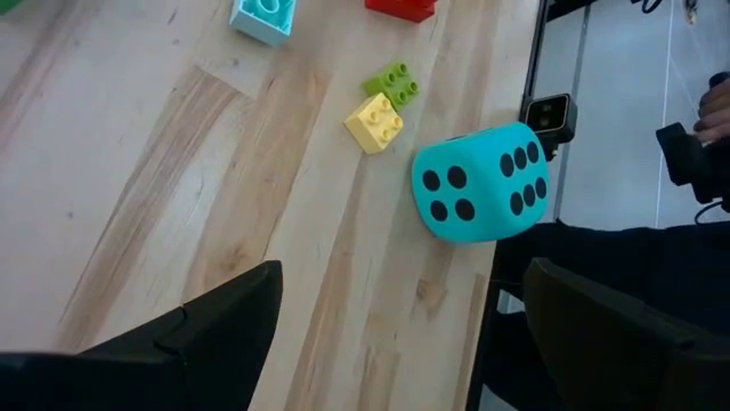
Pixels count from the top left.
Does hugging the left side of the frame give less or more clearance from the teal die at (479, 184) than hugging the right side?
more
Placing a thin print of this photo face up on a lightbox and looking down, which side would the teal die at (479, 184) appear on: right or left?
right
